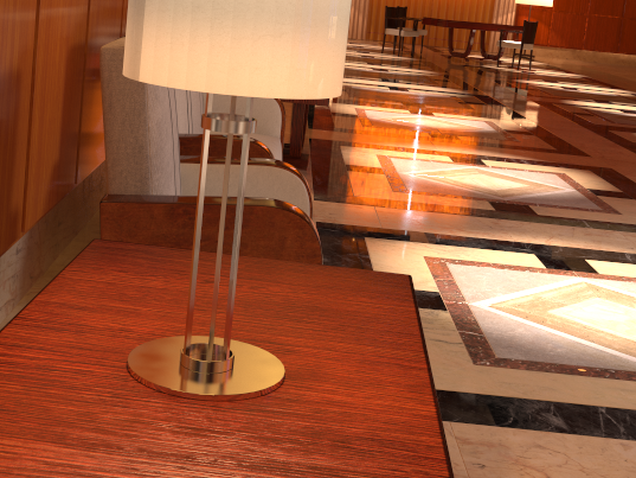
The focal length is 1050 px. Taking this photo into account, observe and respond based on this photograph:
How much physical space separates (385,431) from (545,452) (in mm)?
1442

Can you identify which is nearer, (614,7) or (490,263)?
(490,263)

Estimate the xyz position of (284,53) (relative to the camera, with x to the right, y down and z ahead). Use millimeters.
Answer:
(-45, -254, 1430)

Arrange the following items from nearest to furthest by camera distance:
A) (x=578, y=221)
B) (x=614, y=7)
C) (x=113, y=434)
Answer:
1. (x=113, y=434)
2. (x=578, y=221)
3. (x=614, y=7)

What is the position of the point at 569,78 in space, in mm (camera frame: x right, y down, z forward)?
(4210, -2683, 17618)

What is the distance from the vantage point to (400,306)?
214 centimetres

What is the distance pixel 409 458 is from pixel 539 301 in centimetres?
289

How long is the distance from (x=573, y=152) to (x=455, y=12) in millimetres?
15853

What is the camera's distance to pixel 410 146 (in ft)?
26.4

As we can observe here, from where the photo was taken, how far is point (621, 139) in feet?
32.5

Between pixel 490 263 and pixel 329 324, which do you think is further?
pixel 490 263

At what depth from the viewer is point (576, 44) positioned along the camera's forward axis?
2413cm

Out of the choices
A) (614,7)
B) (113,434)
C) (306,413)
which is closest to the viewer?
(113,434)

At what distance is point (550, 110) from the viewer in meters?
11.9

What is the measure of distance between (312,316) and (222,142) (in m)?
1.73

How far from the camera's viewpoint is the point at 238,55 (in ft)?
4.63

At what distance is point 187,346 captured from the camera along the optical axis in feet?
5.46

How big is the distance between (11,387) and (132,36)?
537 millimetres

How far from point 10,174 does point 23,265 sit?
590 millimetres

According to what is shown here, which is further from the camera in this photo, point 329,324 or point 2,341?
point 329,324

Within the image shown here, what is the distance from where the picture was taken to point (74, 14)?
3.64 metres

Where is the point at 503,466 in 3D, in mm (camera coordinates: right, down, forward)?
(466, 567, 2756)

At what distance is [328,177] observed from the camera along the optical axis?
21.0 feet
